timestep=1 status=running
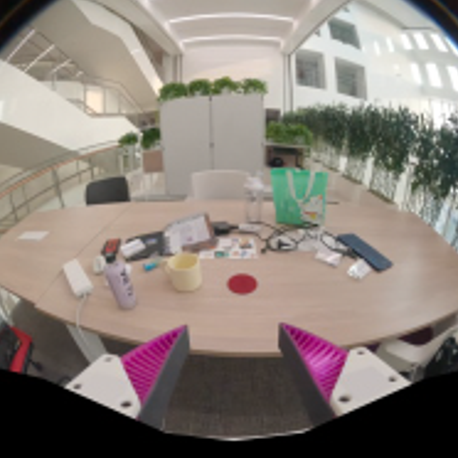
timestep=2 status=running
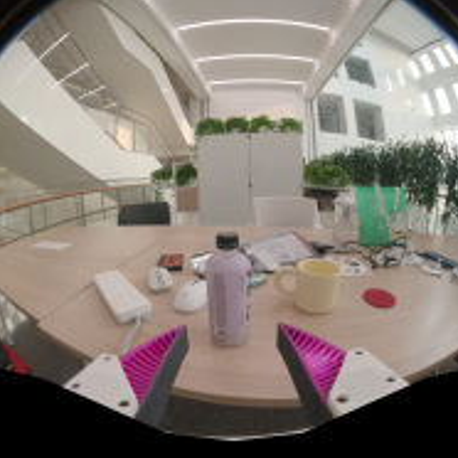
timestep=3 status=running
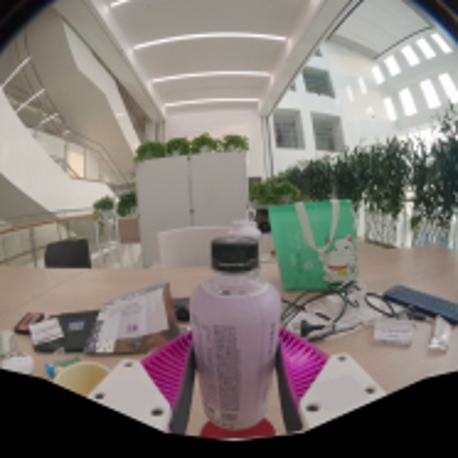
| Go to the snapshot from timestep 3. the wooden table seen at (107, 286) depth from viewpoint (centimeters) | 69 |
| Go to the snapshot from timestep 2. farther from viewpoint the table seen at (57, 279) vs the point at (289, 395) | table seen at (57, 279) |
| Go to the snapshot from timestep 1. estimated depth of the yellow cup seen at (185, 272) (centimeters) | 59 |
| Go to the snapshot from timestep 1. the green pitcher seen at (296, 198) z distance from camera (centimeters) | 96 |
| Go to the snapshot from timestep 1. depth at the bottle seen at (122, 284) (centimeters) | 51 |
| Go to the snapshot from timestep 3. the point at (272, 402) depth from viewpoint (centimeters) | 21 |
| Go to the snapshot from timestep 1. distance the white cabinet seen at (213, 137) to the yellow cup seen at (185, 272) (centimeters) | 293 |
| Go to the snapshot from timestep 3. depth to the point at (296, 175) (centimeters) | 482 |
